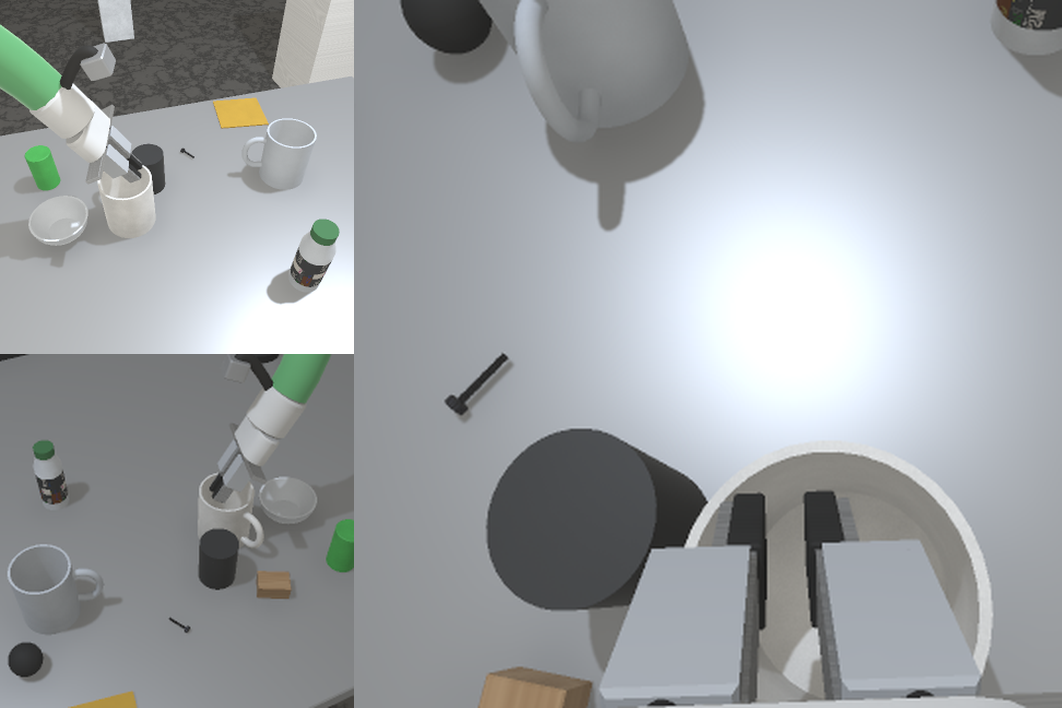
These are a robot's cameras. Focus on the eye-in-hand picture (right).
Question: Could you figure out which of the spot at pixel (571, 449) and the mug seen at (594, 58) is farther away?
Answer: The mug seen at (594, 58).

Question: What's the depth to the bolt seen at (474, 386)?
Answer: 31 centimeters.

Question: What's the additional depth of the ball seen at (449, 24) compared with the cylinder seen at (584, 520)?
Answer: 15 centimeters.

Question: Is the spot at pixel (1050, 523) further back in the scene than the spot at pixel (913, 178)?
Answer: No.

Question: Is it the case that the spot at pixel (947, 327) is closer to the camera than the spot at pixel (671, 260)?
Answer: Yes.

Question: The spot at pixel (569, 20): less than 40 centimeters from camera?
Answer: Yes.

